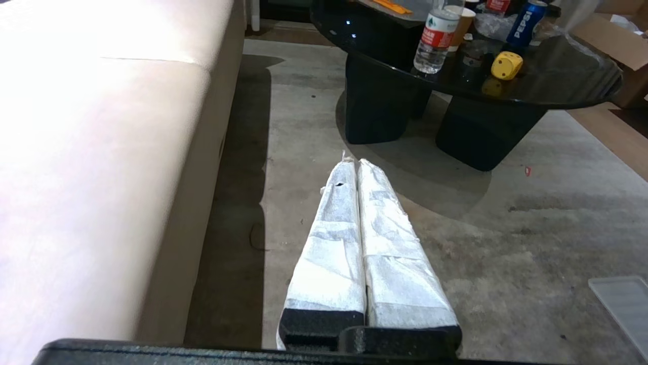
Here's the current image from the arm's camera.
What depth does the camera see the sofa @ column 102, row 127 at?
Somewhere near 47.4 cm.
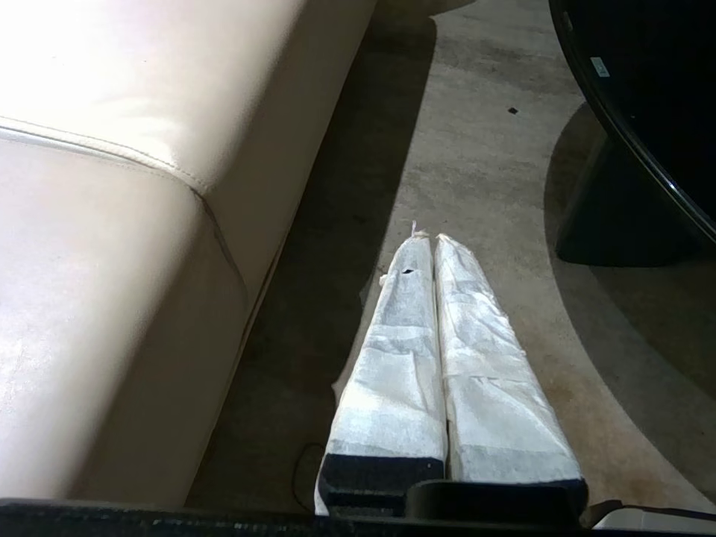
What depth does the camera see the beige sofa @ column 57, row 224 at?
Somewhere near 32.6 cm.
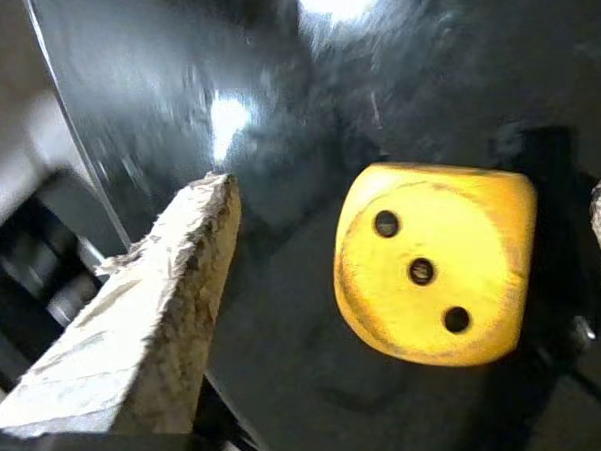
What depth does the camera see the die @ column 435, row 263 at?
Somewhere near 11.8 cm.
